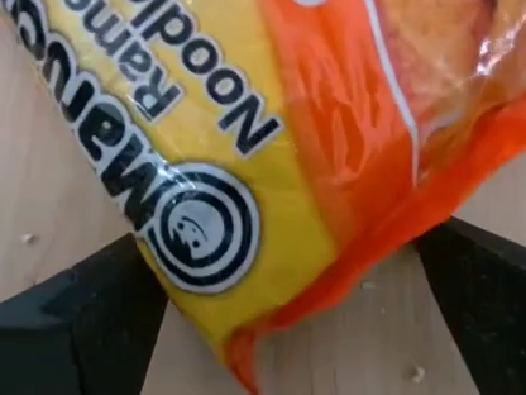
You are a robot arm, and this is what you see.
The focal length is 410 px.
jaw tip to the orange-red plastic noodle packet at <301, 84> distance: 5.0 centimetres
